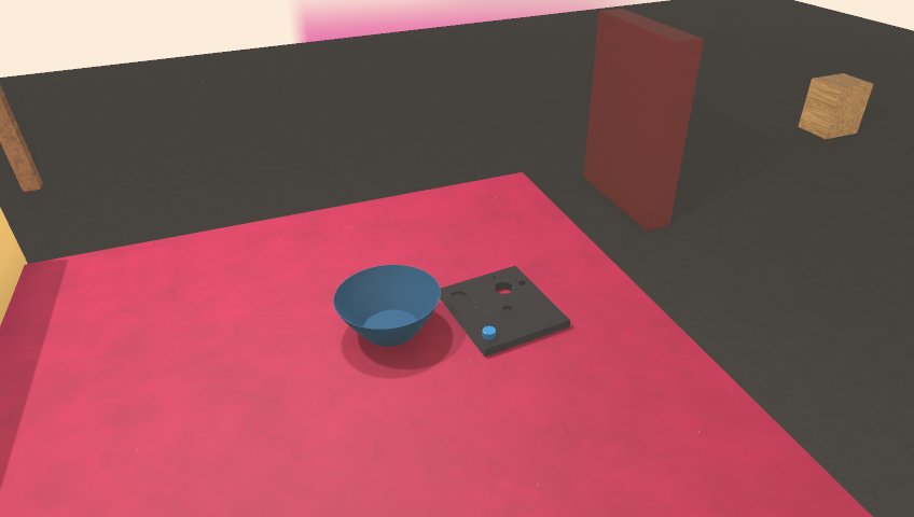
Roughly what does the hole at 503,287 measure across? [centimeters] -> 2.6
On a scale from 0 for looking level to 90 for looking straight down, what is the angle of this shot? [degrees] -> 34
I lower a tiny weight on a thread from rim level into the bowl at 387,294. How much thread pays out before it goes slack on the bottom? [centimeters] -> 5.1
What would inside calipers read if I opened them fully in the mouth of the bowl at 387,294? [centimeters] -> 12.9
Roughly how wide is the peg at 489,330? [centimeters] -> 1.6
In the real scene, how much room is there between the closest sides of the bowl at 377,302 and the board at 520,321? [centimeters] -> 3.3
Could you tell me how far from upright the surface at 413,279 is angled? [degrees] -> 28
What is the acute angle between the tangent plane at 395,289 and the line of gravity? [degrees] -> 31
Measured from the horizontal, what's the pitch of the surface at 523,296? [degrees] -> 0
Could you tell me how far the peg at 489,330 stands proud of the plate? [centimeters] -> 0.9
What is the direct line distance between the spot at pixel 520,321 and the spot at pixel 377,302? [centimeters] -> 18.7
